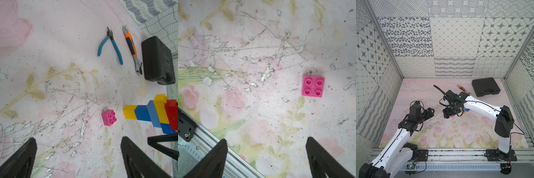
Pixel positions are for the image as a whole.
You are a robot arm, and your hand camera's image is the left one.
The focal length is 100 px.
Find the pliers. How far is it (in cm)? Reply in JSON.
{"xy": [117, 50], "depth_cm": 35.4}
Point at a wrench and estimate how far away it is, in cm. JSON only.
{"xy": [132, 49], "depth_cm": 41.4}
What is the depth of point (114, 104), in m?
0.316
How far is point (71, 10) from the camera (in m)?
0.264
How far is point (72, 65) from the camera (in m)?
0.243
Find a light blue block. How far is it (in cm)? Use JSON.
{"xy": [154, 113], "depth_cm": 26.7}
